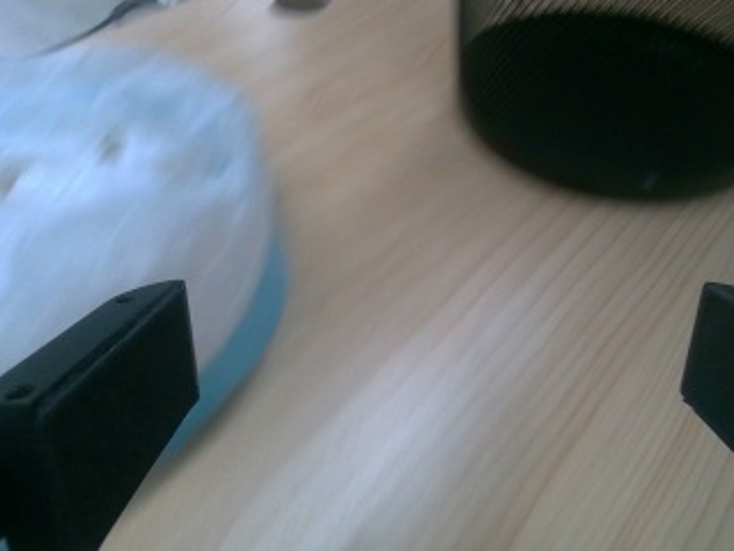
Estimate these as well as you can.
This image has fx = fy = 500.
From the camera's point of view, is the point at x=90, y=258 or the point at x=661, y=145 farther away?
Answer:
point at x=661, y=145
From the camera's point of view, is the point at x=198, y=115 or the point at x=287, y=79 farther away?
Answer:
point at x=287, y=79
From the camera's point of view, is the point at x=402, y=267 or the point at x=618, y=524 farther away?
Answer:
point at x=402, y=267
